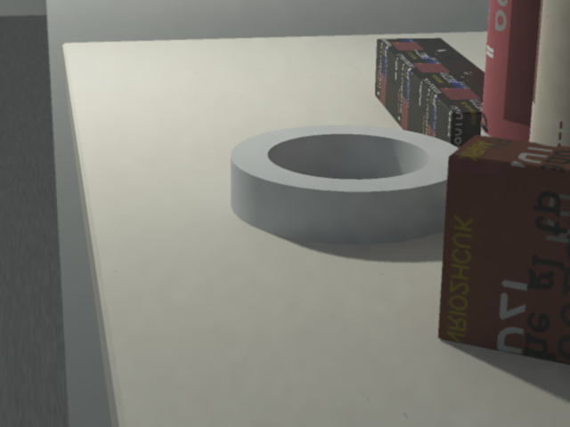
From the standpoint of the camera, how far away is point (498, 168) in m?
0.400

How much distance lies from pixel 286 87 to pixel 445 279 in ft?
1.304

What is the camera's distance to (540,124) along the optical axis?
464 millimetres

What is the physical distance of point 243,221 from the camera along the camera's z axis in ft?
1.790

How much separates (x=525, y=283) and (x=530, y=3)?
5.83 inches

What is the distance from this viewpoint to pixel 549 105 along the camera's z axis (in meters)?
0.456

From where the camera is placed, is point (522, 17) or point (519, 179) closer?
point (519, 179)

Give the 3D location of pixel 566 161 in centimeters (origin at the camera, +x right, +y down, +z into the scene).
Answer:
(9.4, -1.7, 39.9)

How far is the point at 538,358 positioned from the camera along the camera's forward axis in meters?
0.414

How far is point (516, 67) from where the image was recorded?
1.689 feet

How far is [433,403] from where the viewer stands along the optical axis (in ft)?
1.257

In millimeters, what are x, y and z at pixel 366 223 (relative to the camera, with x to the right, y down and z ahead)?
(35, 4, 516)

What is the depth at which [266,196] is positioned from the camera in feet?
1.730

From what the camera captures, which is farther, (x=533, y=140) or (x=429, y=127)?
(x=429, y=127)

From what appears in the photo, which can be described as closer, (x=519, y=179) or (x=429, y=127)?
(x=519, y=179)

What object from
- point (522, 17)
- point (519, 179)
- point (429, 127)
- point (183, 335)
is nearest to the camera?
point (519, 179)

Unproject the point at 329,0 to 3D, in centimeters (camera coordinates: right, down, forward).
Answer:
(3.9, -18.6, 104.8)

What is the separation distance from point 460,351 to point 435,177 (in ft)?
0.425

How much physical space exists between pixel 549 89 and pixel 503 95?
0.070 metres

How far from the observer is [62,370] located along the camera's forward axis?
1.880m

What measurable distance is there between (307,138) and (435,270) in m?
0.130

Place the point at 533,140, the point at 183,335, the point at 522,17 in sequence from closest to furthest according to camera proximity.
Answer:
the point at 183,335
the point at 533,140
the point at 522,17

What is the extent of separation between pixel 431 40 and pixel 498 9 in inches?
9.54
